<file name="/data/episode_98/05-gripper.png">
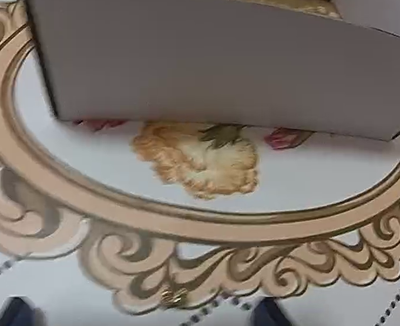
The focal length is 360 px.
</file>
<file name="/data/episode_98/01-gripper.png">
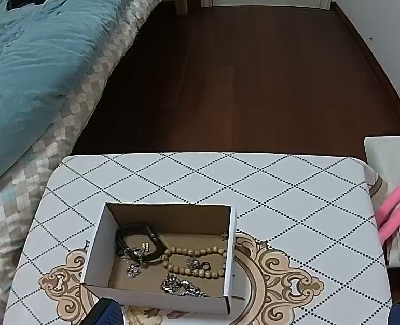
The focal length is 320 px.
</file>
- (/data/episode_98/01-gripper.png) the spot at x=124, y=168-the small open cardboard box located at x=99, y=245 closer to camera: The small open cardboard box located at x=99, y=245.
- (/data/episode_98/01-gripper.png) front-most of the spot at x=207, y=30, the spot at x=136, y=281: The spot at x=136, y=281.
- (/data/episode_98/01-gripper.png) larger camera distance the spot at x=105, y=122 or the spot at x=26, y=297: The spot at x=105, y=122.
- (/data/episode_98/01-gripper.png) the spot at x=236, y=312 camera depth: 0.37 m.
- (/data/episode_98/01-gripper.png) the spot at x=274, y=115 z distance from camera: 1.28 m.
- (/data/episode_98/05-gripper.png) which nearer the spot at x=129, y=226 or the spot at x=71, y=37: The spot at x=71, y=37.
